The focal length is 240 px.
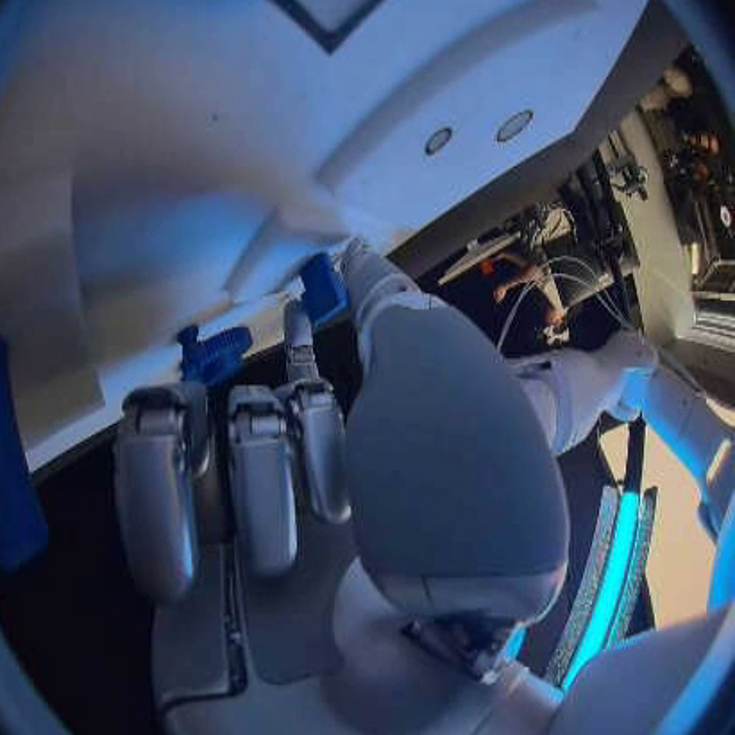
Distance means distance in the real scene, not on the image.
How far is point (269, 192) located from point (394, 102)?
1.88 inches

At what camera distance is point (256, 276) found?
0.337 ft

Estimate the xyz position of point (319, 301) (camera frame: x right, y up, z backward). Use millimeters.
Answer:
(-24, 27, -119)

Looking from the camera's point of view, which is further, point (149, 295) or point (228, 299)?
point (228, 299)

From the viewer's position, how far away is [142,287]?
0.062 m

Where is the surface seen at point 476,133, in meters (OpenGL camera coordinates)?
(0.051, 0.085, -0.084)

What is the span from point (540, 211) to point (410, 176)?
137.1 cm

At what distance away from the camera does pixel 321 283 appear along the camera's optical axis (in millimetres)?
117

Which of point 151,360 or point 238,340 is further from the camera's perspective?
point 238,340

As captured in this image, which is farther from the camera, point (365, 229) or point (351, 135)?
point (365, 229)

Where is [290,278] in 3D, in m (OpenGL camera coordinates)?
(-0.044, 0.041, -0.130)

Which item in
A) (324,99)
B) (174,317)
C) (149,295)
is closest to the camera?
(324,99)

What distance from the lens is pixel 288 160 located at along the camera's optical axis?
0.062 m

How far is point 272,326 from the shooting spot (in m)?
0.232

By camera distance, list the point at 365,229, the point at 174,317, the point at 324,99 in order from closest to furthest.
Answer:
the point at 324,99
the point at 174,317
the point at 365,229

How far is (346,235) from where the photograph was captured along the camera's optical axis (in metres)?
0.125

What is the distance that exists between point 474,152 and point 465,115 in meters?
0.043

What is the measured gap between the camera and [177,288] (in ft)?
0.259

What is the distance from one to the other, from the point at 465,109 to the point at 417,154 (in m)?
0.025

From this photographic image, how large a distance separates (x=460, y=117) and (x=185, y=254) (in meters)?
0.109

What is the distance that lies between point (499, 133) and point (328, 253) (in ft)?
0.351

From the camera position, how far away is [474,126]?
0.077m

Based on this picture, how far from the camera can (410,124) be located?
6.4cm
